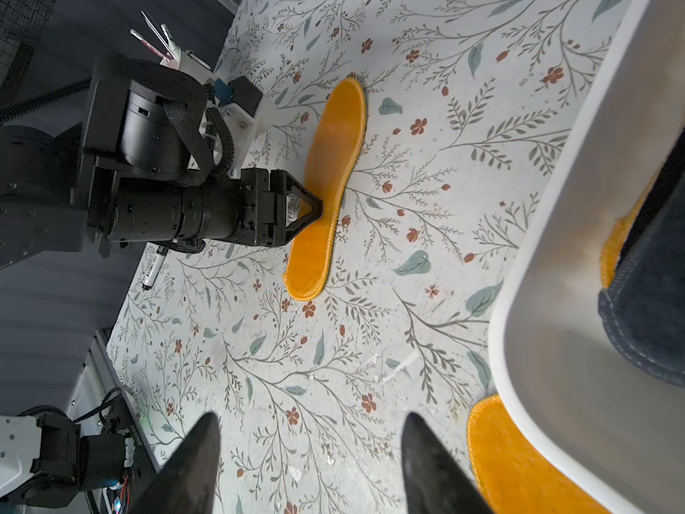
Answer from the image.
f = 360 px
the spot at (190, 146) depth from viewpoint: 22 centimeters.
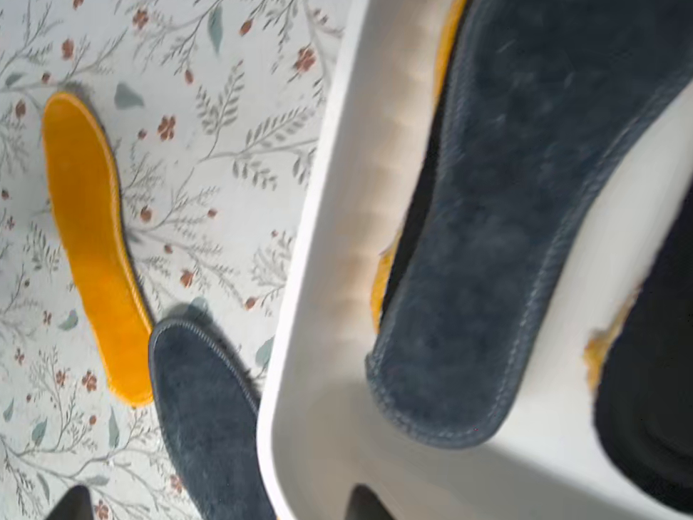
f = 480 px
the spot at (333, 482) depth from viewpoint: 25 centimeters.
